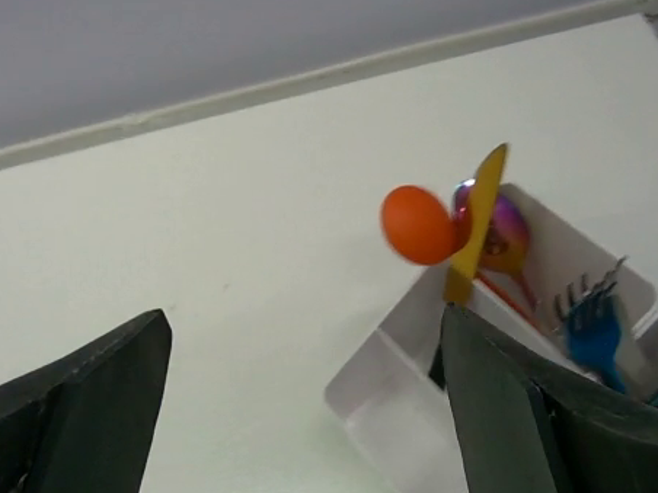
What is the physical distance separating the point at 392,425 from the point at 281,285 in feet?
0.43

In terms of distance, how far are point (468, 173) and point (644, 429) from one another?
40.7cm

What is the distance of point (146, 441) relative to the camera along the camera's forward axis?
129 mm

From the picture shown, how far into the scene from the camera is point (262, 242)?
0.46 m

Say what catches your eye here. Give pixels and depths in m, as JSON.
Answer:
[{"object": "yellow knife", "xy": [479, 221], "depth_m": 0.284}, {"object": "orange spoon", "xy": [414, 223], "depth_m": 0.283}, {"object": "blue fork", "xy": [596, 323], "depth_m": 0.254}, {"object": "divided white container", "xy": [395, 425], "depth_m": 0.370}]

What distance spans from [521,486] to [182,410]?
13.50 inches

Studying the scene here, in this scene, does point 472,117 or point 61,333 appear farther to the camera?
point 472,117

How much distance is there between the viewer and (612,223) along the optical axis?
0.42 m

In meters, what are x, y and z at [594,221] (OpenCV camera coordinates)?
(0.196, -0.018, 0.424)

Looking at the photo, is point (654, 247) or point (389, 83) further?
point (389, 83)

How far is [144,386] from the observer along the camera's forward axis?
128mm

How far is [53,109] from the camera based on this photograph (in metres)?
0.54

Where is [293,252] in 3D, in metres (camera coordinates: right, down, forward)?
(-0.028, 0.005, 0.449)

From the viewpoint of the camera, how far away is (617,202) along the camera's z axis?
1.409 ft

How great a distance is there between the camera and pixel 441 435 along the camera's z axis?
36.3 cm

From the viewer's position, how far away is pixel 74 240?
0.48m

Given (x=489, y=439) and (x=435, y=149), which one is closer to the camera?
(x=489, y=439)

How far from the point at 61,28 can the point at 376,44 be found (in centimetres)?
27.9
